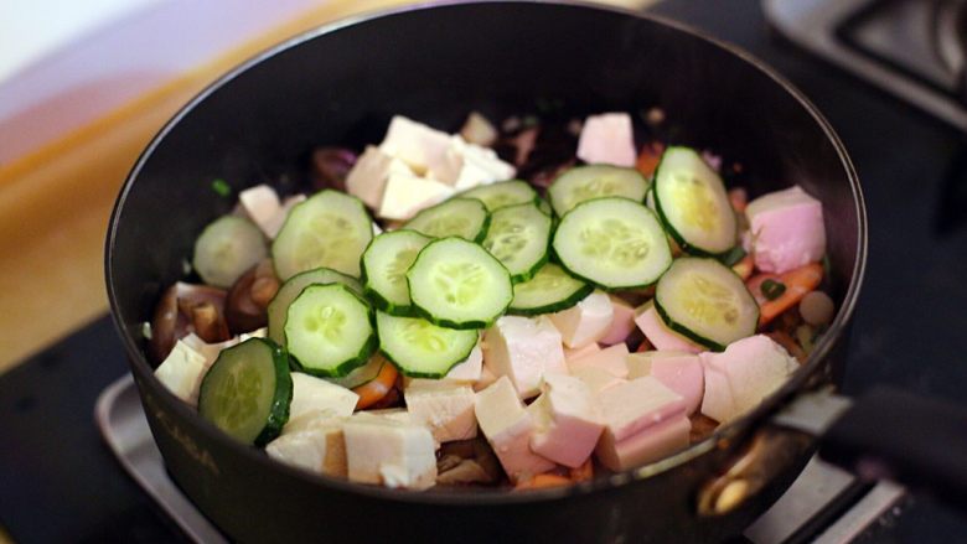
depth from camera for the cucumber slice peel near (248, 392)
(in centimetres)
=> 51.0 cm, roughly.
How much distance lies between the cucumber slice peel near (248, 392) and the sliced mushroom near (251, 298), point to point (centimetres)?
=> Just about 7.0 cm.
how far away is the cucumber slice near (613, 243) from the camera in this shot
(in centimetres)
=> Close to 55.4 cm.
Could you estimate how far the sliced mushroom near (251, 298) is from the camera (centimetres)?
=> It's 57.4 cm away.
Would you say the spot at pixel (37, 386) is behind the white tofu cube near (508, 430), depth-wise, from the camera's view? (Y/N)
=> Y
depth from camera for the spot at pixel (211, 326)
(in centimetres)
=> 57.0 cm.
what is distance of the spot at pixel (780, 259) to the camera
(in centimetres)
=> I'd say 57.0 cm.
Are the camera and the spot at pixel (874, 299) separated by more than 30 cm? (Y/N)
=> Y
